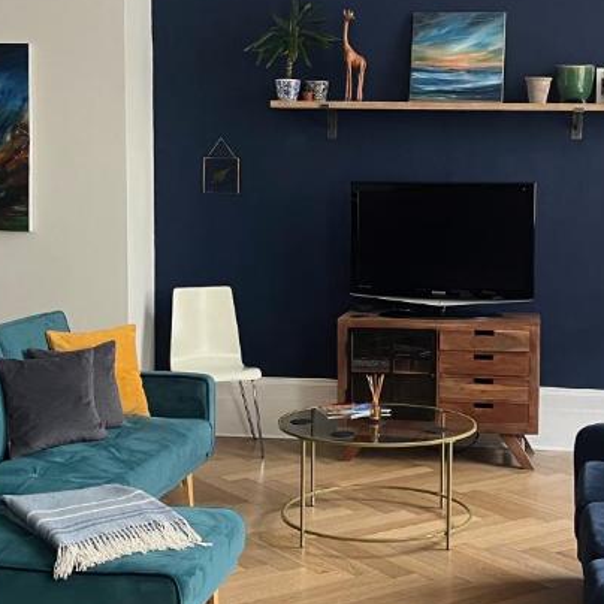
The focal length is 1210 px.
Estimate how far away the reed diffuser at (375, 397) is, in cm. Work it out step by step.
Edges: (375, 373), (375, 421)
Physical size: about 19.4 cm
Size in pixels = 421 - 373 = 48 px
Depth = focal length * physical size / size in pixels = 1210 * 19.4 / 48 = 489.0 cm
